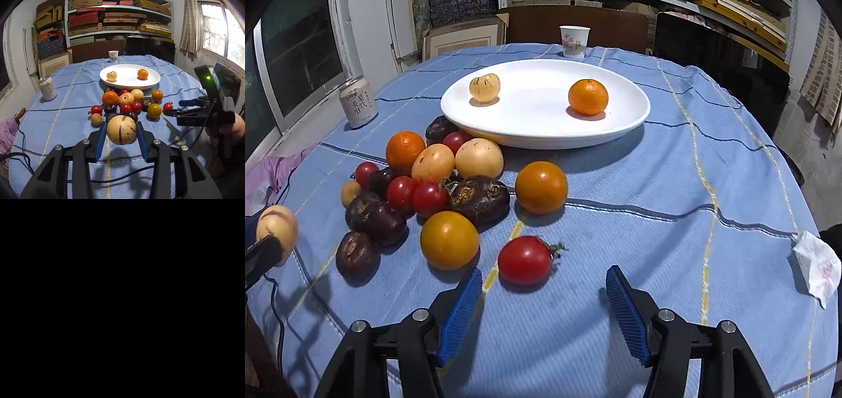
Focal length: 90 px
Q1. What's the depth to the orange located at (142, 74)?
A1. 0.378 metres.

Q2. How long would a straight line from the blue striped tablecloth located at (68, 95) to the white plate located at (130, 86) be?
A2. 0.234 metres.

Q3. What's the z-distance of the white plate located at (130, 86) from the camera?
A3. 0.285 metres.

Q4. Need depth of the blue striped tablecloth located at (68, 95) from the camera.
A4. 0.325 metres.

